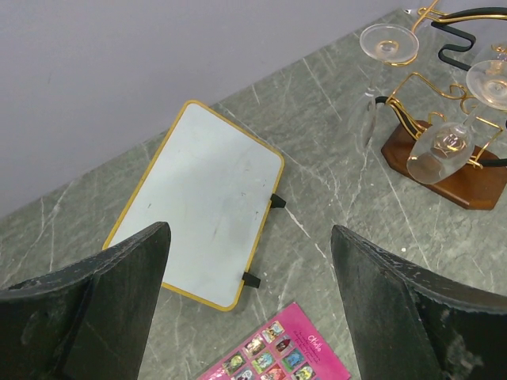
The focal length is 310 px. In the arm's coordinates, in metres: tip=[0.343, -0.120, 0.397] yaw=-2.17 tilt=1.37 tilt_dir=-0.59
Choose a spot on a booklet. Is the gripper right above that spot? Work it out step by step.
Booklet: pixel (287, 348)
Spot straight below the gripper: (273, 321)
Offset right in the image ≈ 0.021 m
Offset up in the image ≈ -0.038 m
Image right, in the arm's axes = (cos(yaw), sin(yaw)) = (cos(-2.17), sin(-2.17)) = (-0.564, -0.826)
Image up, in the arm's axes = (-sin(yaw), cos(yaw)) = (0.826, -0.564)
Move = offset right · image right + offset up · image up = 0.021 · (-0.564, -0.826) + (-0.038) · (0.826, -0.564) = (-0.043, 0.004) m
New position = tip + move = (0.343, -0.120) + (-0.043, 0.004) = (0.300, -0.116) m
Distance to move = √((-0.043)² + 0.004²) = 0.043 m
Lined up (within 0.02 m)? 0.043 ≥ 0.02, so no
